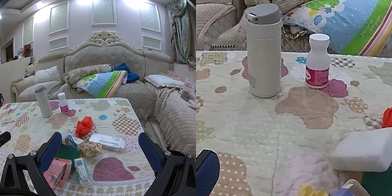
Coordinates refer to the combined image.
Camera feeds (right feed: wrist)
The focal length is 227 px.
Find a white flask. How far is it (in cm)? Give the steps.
Position in the image: (263, 52)
Edge pixels: (247, 52), (280, 50)
Size in pixels = sqrt((280 - 247)^2 + (52 - 50)^2) = 33 px
Actual size: about 6.0 cm
Depth = focal length * actual size / size in pixels = 227 * 6.0 / 33 = 41.3 cm
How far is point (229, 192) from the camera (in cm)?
26.4
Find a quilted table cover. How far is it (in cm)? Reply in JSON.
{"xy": [252, 145], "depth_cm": 33.6}
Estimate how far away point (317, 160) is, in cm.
32.3
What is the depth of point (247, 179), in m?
0.285
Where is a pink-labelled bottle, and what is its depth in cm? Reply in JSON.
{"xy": [317, 60], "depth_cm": 44.7}
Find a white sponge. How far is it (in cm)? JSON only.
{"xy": [365, 149], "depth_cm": 26.9}
